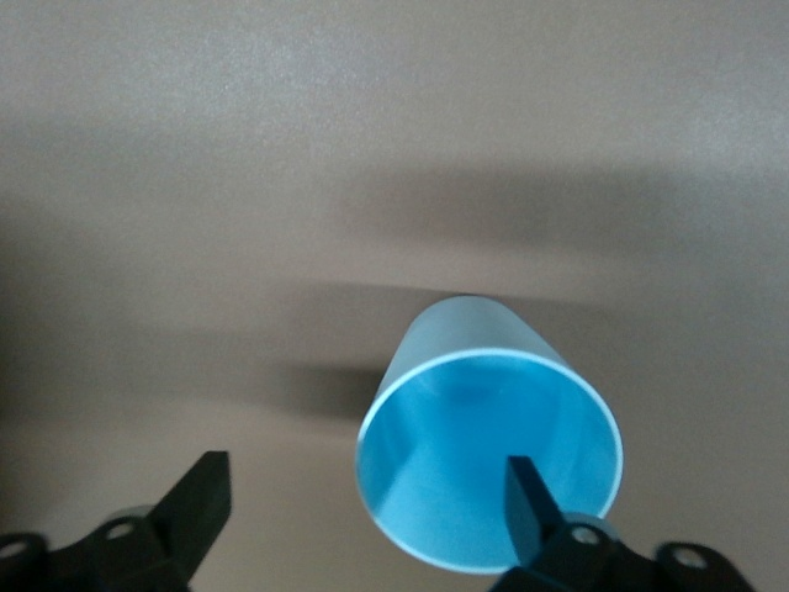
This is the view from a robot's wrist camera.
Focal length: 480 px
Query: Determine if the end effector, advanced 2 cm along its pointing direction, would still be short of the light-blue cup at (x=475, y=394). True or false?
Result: True.
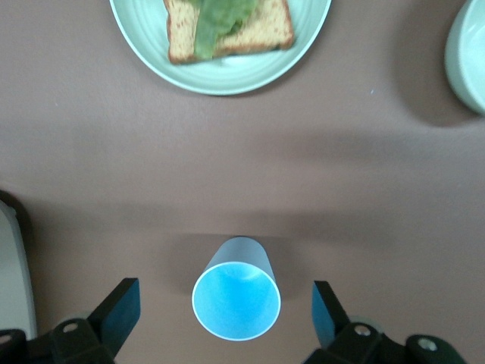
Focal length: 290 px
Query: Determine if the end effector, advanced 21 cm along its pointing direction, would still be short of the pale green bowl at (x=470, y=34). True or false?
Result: False.
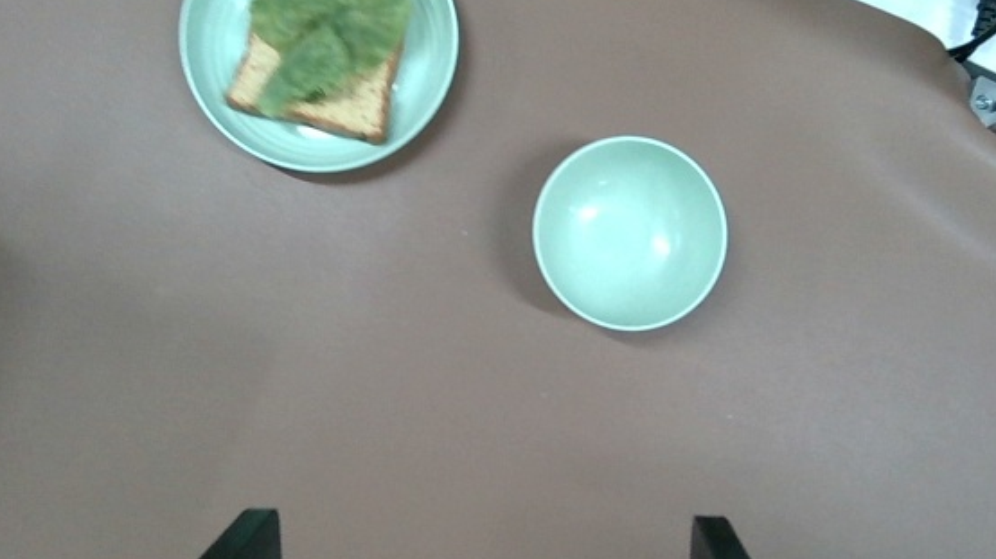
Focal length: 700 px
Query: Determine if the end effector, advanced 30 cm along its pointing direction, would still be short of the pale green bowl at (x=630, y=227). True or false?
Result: True.
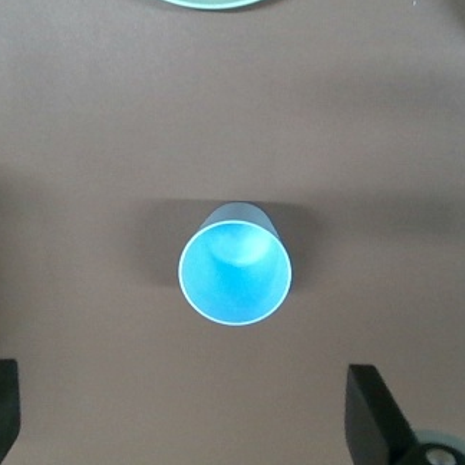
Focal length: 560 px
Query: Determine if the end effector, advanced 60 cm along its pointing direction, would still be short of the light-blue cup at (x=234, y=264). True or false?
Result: False.
